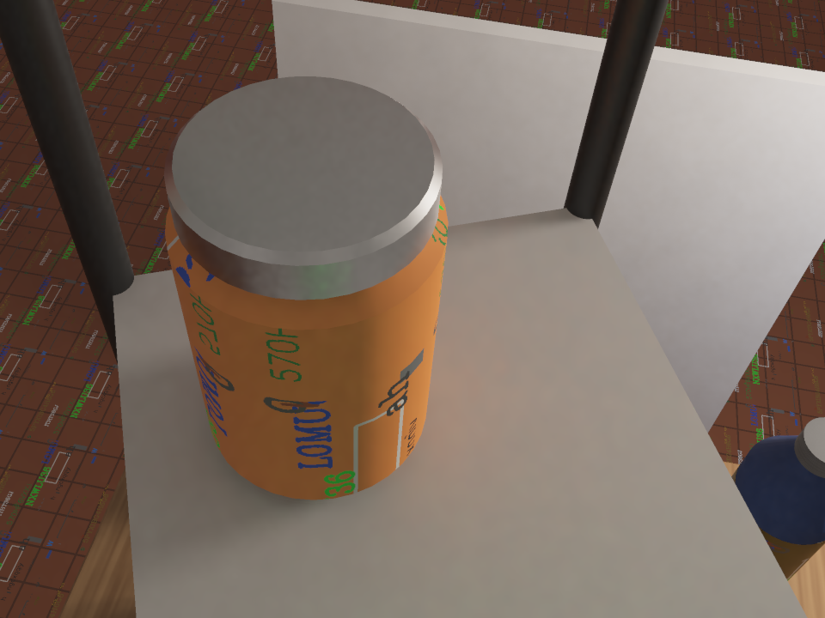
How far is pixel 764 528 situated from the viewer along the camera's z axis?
497 millimetres

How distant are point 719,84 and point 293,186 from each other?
0.658 m

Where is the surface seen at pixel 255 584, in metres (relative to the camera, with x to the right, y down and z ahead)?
(-0.044, 0.076, 0.246)

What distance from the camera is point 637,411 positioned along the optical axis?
28.8cm

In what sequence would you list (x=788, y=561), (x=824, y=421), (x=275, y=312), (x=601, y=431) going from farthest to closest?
(x=788, y=561)
(x=824, y=421)
(x=601, y=431)
(x=275, y=312)

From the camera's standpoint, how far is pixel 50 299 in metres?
1.648

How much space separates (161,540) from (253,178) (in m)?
0.117

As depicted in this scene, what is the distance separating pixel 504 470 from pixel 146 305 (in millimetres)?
134

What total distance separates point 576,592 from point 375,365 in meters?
0.094

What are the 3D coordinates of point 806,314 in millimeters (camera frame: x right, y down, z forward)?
(766, 11, 1722)

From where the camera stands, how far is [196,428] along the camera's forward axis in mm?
276

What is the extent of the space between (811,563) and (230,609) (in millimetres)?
471

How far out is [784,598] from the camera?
251mm

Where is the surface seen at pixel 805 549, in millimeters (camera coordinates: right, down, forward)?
(222, 136, 500)

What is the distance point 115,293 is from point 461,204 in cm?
64.6

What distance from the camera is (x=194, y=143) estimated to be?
0.199 metres

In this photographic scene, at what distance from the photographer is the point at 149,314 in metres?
0.303

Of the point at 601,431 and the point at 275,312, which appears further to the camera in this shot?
the point at 601,431

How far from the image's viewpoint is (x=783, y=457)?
48.6 centimetres

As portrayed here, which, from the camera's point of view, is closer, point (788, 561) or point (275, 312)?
point (275, 312)

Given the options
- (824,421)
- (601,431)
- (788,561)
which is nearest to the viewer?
(601,431)

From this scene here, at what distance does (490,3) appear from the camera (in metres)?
2.347
